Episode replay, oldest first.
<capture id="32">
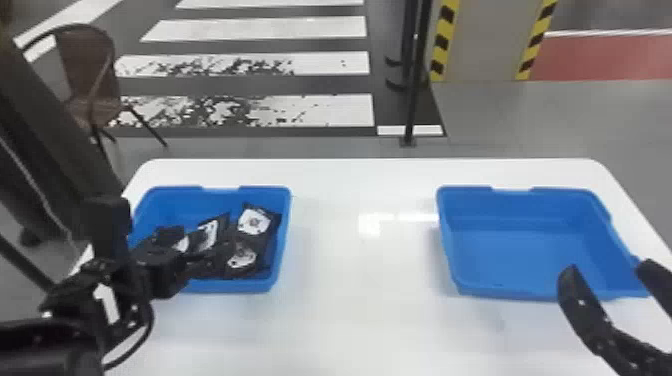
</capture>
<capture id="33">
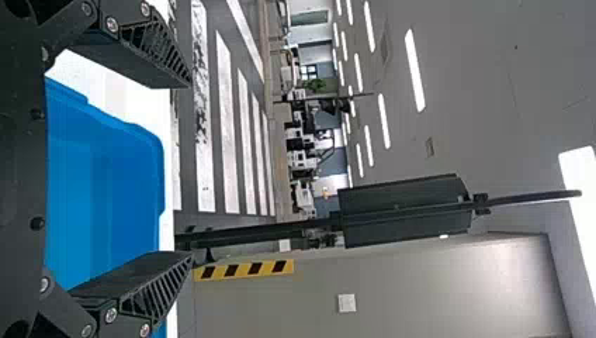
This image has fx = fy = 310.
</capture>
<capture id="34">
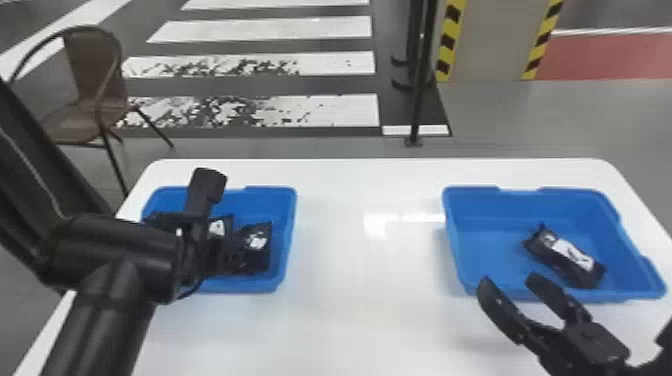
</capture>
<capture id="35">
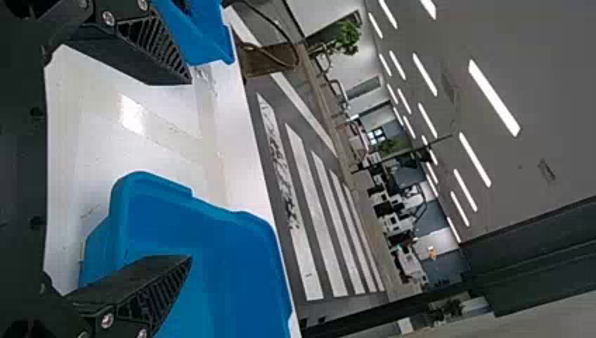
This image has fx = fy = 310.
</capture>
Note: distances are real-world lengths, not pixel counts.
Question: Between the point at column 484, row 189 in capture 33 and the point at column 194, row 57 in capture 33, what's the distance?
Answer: 3.15 meters

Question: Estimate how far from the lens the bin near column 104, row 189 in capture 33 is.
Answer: 0.45 meters

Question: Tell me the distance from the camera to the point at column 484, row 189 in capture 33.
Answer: 3.07 meters

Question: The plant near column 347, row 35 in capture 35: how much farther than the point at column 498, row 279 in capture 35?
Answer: 6.38 meters

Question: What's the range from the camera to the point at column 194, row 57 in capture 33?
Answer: 2.92 meters

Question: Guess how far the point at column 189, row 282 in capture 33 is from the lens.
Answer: 2.30 meters

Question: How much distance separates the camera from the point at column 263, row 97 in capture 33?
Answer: 6.65 meters

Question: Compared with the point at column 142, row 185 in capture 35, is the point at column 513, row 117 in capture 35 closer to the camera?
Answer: no

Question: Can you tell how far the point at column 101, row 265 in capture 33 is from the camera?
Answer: 0.43 meters

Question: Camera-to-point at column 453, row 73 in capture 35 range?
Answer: 5.35 meters

